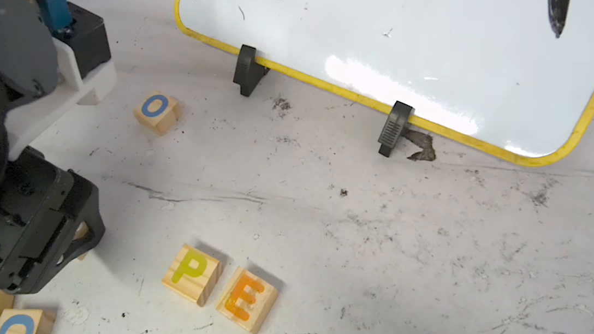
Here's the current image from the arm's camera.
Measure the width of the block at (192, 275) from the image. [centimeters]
My estimate is 3.4 cm.

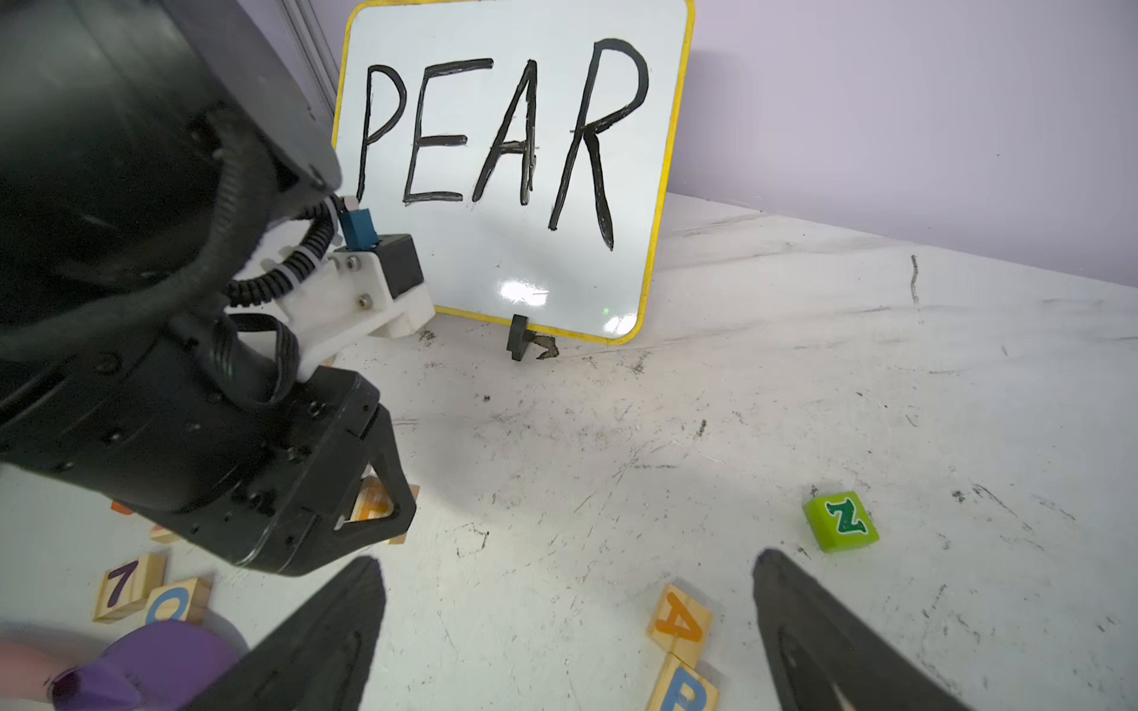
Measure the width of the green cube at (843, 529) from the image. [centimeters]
My estimate is 3.4 cm.

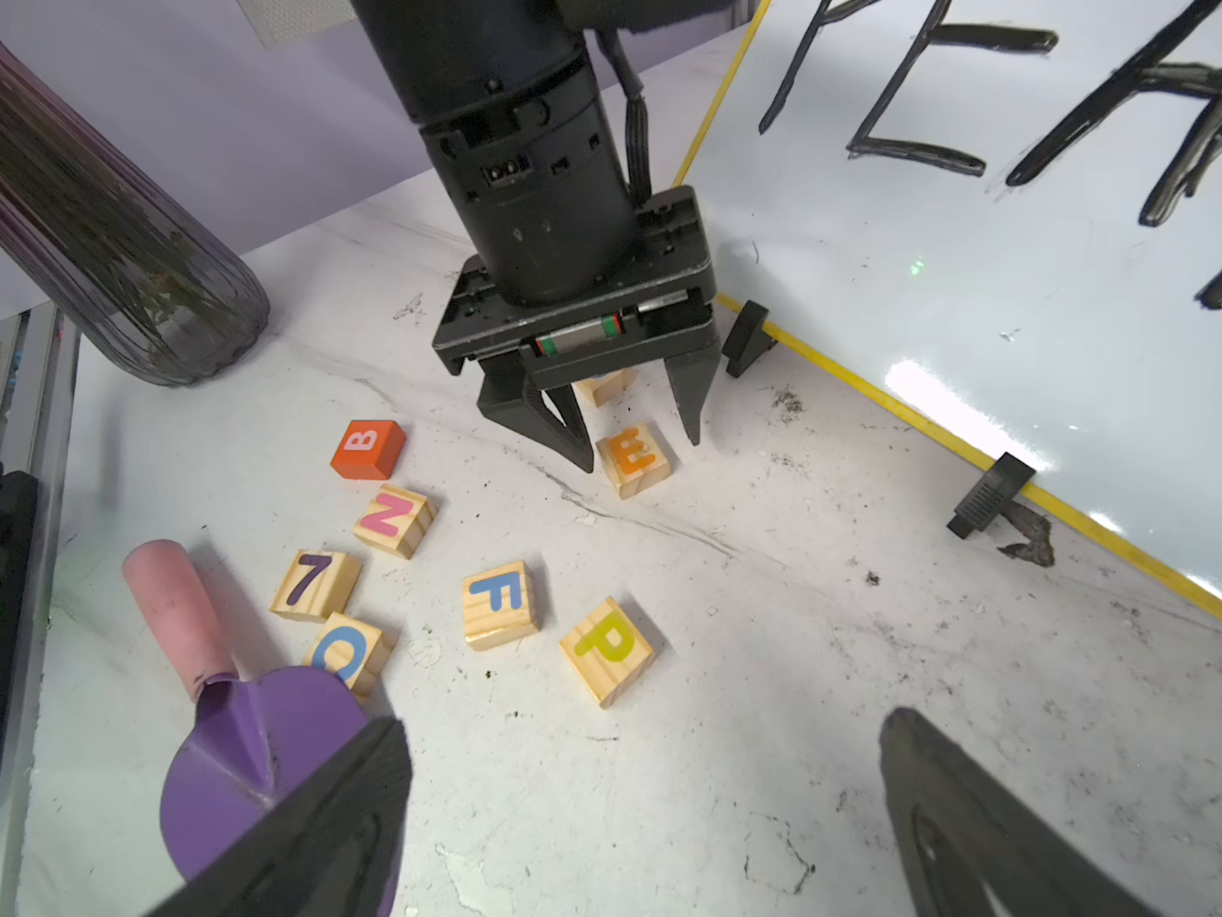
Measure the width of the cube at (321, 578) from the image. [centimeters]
My estimate is 3.2 cm.

